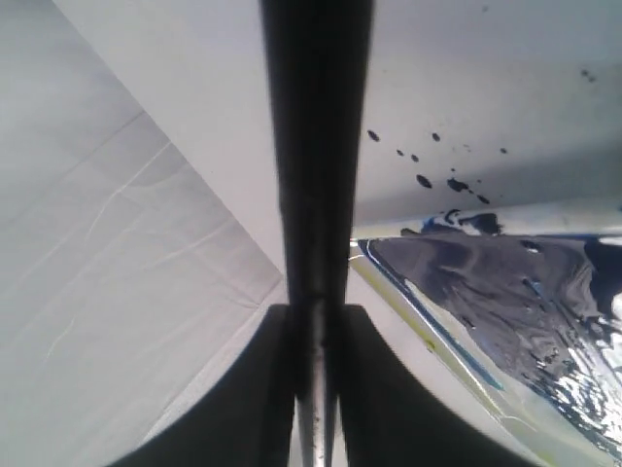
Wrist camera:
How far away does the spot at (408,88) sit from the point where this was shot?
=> It's 0.127 metres away.
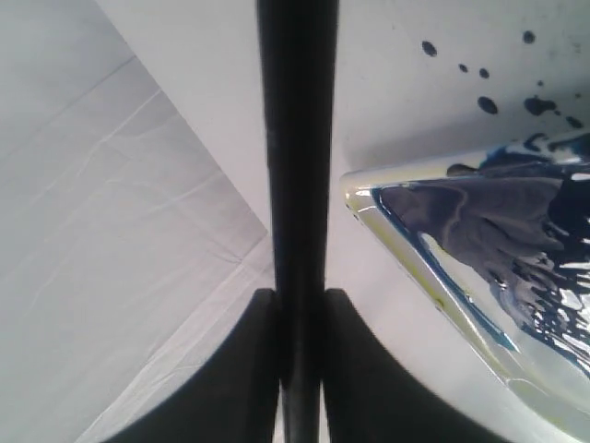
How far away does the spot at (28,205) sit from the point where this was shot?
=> It's 0.508 metres away.
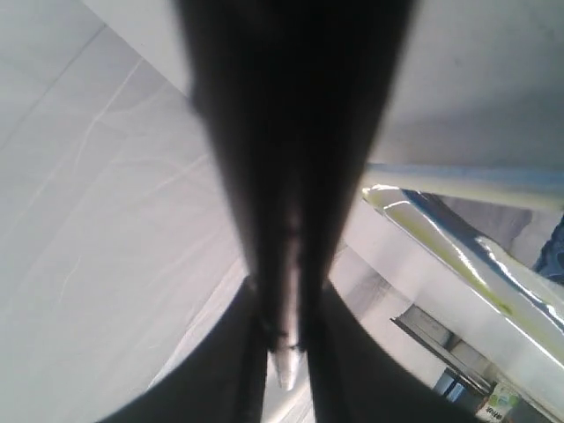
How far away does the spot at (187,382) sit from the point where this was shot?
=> It's 0.070 metres away.
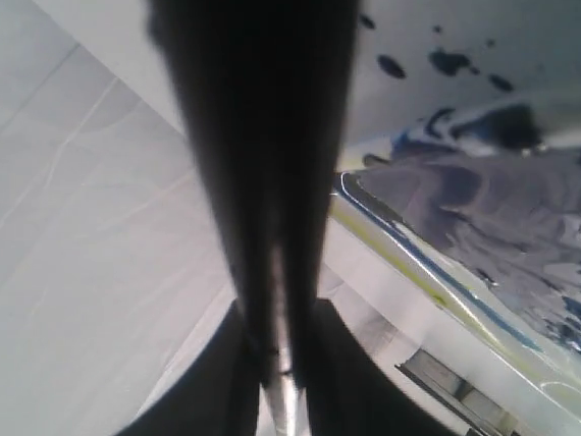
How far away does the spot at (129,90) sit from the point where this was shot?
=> It's 0.537 metres away.
